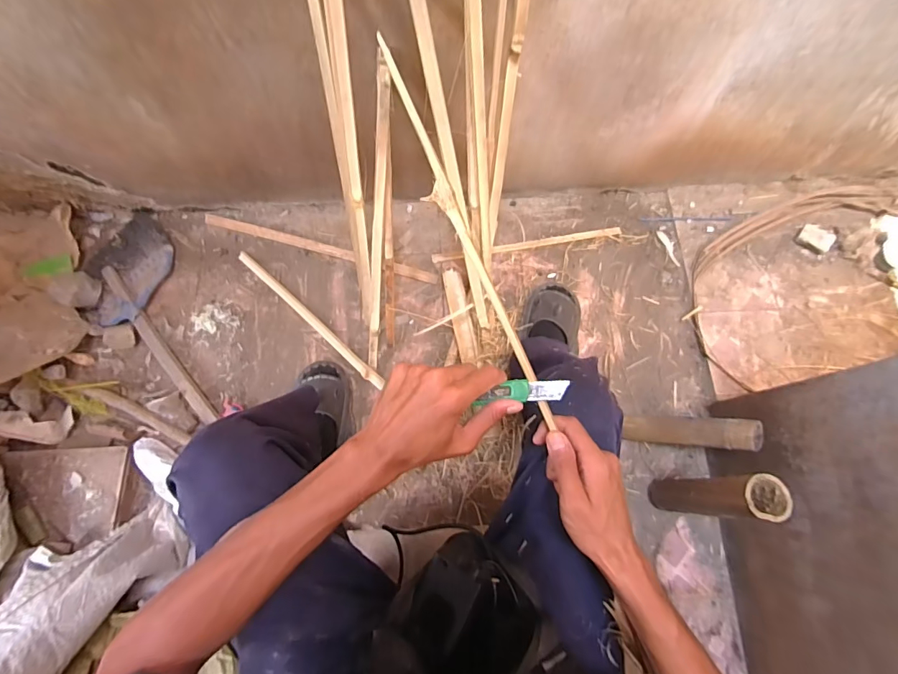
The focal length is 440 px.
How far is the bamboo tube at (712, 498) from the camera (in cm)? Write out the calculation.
Edges: (648, 485), (793, 502)
Physical span ≈ 25.6 cm
Span in the image = sqrt((793 - 648)^2 + (502 - 485)^2) = 146 px
Distance from the camera = focal length * physical span / span in the image = 440 * 25.6 / 146 = 77.2 cm
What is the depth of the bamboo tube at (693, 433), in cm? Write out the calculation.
Edges: (623, 426), (763, 436)
Physical span ≈ 27.6 cm
Span in the image = sqrt((763 - 623)^2 + (436 - 426)^2) = 140 px
Distance from the camera = focal length * physical span / span in the image = 440 * 27.6 / 140 = 86.7 cm
